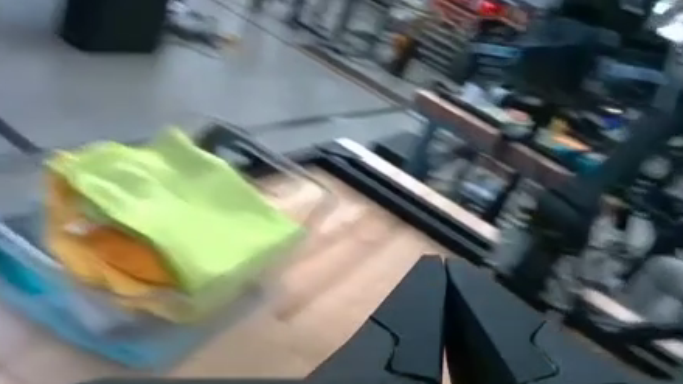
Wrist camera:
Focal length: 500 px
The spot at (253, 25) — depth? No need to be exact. 211 in.
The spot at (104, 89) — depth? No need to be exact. 115 in.
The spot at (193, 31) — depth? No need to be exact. 160 in.
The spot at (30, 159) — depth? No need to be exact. 84 in.
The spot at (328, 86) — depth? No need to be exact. 185 in.
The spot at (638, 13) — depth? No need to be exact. 15 in.
